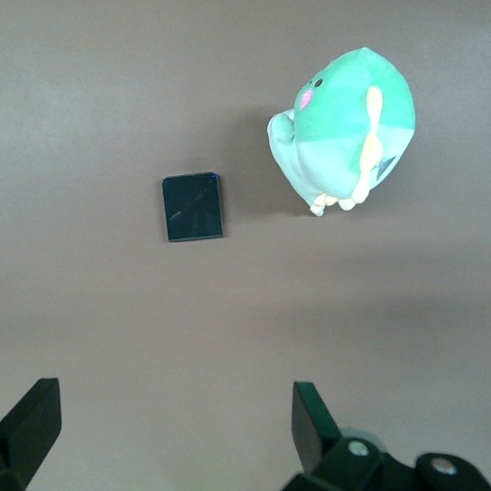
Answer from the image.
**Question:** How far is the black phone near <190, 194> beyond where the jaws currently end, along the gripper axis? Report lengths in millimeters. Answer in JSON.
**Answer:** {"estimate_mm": 358}

